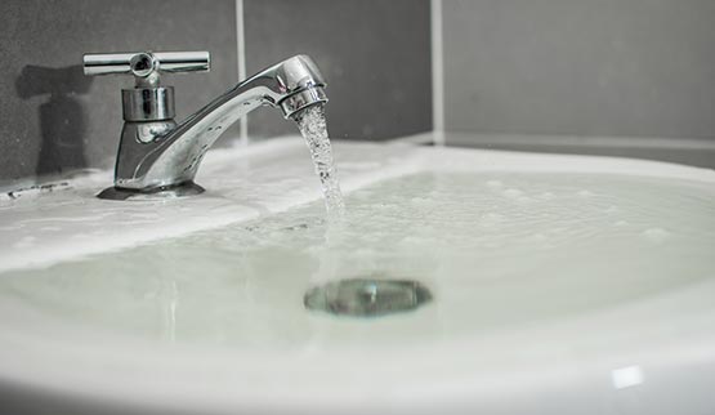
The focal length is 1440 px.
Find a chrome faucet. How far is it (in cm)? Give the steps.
Pixel: (190, 139)
Opposite edges: (120, 139), (318, 72)
Size in pixels = sqrt((318 - 120)^2 + (139 - 72)^2) = 209 px
Actual size: about 11.2 cm
Depth = focal length * actual size / size in pixels = 1440 * 11.2 / 209 = 77.2 cm
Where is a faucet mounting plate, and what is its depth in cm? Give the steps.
Pixel: (152, 192)
Opposite edges: (97, 195), (204, 190)
Size in pixels = sqrt((204 - 97)^2 + (195 - 190)^2) = 107 px
Actual size: about 5.8 cm
Depth = focal length * actual size / size in pixels = 1440 * 5.8 / 107 = 78.1 cm
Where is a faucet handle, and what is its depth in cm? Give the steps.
Pixel: (146, 63)
Opposite edges: (84, 65), (210, 62)
Size in pixels = sqrt((210 - 84)^2 + (65 - 62)^2) = 126 px
Actual size: about 6.7 cm
Depth = focal length * actual size / size in pixels = 1440 * 6.7 / 126 = 76.6 cm
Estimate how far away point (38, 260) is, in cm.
64.1
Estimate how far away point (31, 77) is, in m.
0.787
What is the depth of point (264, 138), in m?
0.988
